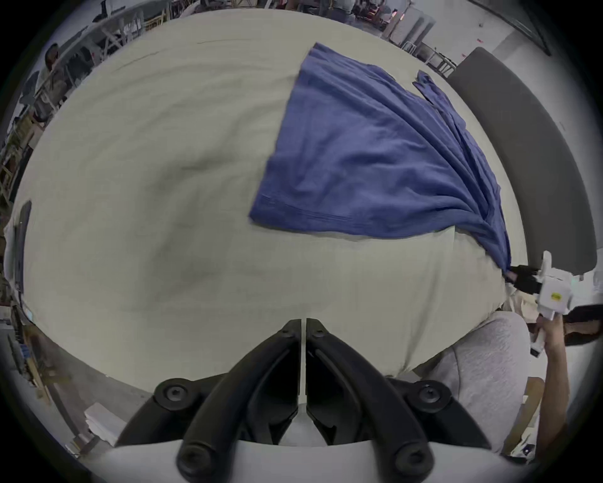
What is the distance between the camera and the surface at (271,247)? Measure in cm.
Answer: Close to 13.8 cm.
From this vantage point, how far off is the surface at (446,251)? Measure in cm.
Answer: It's about 18.2 cm away.
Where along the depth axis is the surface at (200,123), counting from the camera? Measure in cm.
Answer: It's about 14.2 cm away.
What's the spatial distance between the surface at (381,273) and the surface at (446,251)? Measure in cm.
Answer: Looks like 12.1 cm.
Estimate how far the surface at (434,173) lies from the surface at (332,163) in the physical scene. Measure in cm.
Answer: ~17.0 cm
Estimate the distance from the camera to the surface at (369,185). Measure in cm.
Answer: That's 16.6 cm.
